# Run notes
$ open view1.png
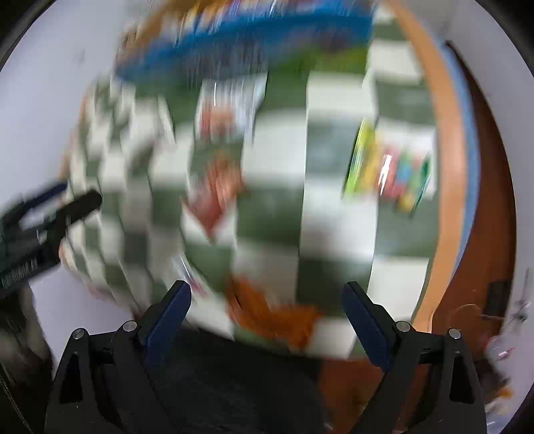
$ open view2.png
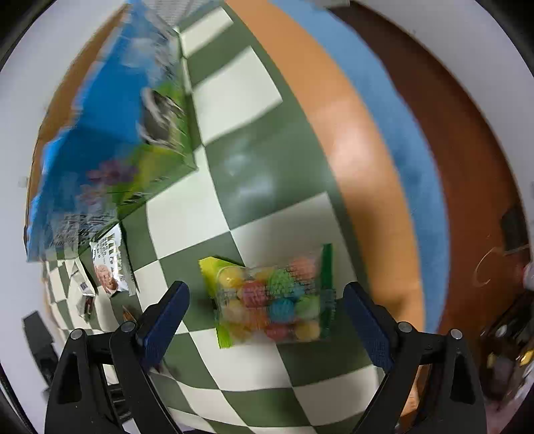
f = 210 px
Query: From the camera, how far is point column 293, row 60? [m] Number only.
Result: 0.131
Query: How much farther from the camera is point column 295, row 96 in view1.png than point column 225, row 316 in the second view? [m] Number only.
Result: 0.081
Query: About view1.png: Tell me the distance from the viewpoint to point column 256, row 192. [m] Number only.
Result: 0.234
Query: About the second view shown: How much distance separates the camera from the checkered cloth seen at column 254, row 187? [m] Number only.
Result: 0.140
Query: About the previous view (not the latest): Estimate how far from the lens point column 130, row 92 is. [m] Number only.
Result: 0.295
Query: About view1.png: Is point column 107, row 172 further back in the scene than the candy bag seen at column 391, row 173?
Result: yep
